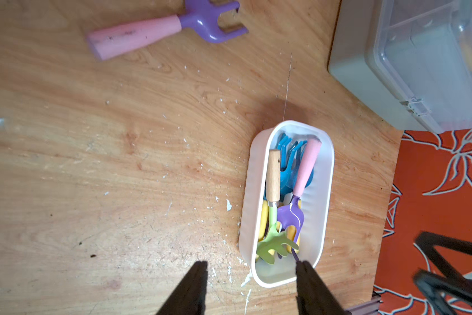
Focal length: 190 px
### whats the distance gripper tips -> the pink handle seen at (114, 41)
9.7 inches

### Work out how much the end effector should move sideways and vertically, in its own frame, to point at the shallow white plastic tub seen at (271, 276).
right: 1.4 inches, down: 8.1 inches

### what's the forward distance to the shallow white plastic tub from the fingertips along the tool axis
5.3 inches

